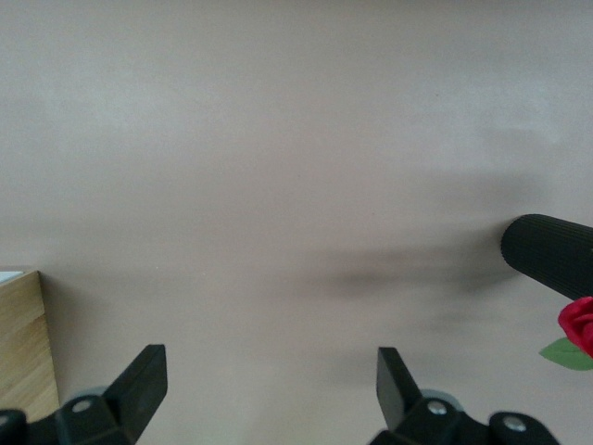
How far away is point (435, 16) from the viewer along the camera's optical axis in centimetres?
50.5

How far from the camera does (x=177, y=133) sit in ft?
1.760

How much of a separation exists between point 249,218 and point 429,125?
307mm

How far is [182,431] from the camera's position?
0.642 m

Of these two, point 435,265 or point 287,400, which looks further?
point 287,400

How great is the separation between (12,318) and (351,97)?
0.603 m

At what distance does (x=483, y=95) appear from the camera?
0.527 m

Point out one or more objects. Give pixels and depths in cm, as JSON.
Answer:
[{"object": "green leaf", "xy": [570, 354], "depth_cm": 40.2}]

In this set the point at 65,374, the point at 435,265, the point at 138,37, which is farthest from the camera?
the point at 65,374

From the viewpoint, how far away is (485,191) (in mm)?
556

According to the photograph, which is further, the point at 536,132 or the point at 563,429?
the point at 563,429

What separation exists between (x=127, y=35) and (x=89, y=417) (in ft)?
1.808

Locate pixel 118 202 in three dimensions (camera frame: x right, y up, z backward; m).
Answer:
(-0.282, 0.033, -0.557)

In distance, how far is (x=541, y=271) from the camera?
0.475m

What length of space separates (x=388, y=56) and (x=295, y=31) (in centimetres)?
13.9

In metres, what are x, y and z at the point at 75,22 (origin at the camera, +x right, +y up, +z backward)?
(-0.318, 0.286, -0.505)

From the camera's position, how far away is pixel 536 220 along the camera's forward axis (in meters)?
0.530

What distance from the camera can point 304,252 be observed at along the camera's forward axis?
57.5 cm
